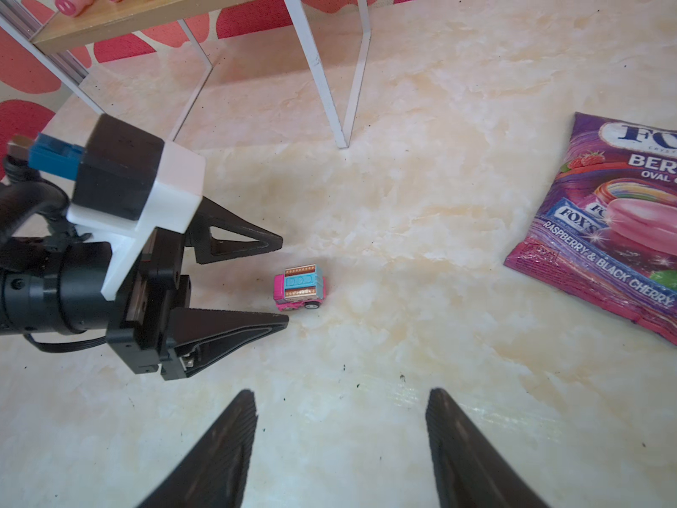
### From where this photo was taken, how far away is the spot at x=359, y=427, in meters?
0.209 m.

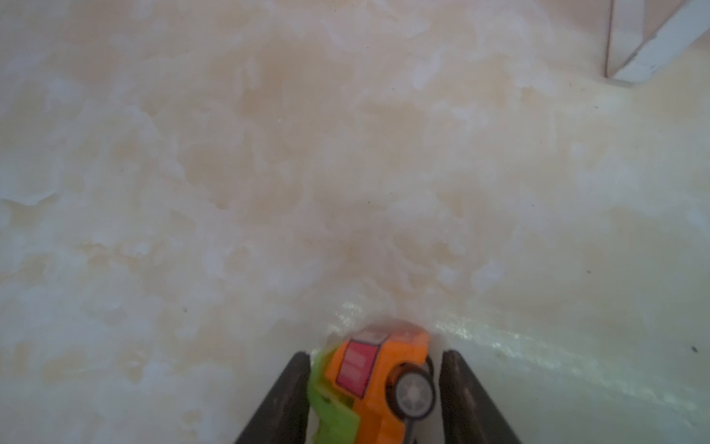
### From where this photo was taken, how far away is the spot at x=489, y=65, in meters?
0.127 m.

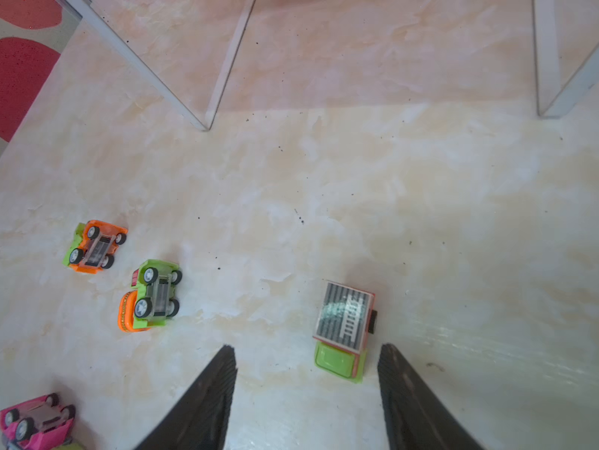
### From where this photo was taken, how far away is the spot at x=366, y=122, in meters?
0.202 m.

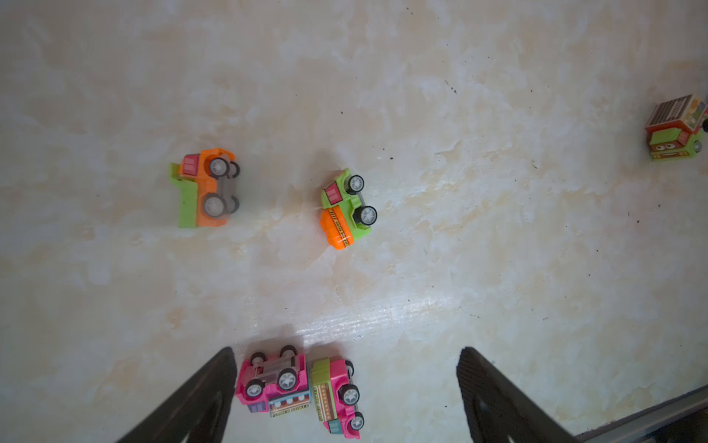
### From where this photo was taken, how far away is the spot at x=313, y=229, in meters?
0.195 m.

